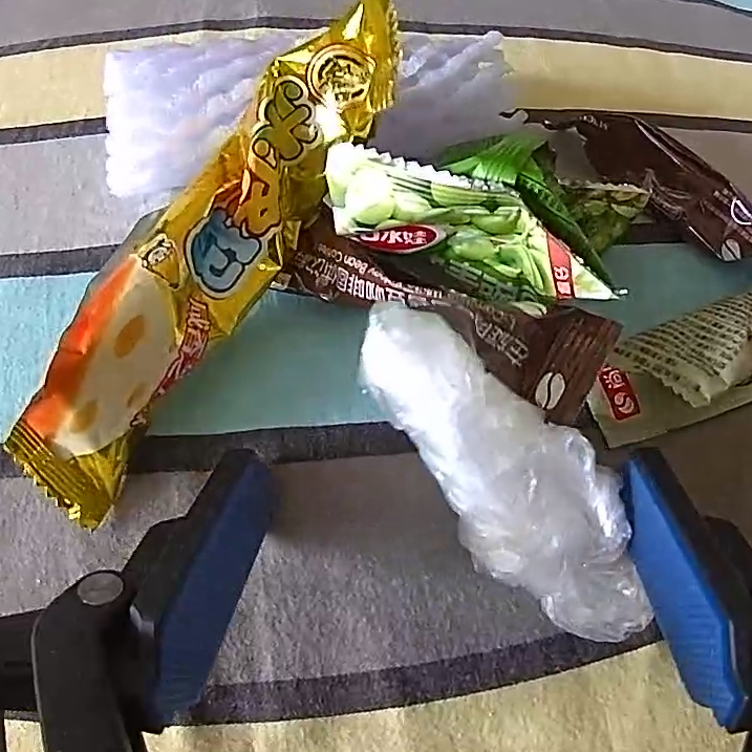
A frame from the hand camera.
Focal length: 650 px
To put a marker next to the yellow wrapper near [188, 277] on the side nearest the brown wrapper near [549, 358], should it go on the left or right of the yellow wrapper near [188, 277] in the photo? right
Suppose a light puff of air blows the green wrapper near [479, 230] slightly toward the camera's left. Do the green wrapper near [479, 230] and the yellow wrapper near [188, 277] end up further apart or closer together? closer together
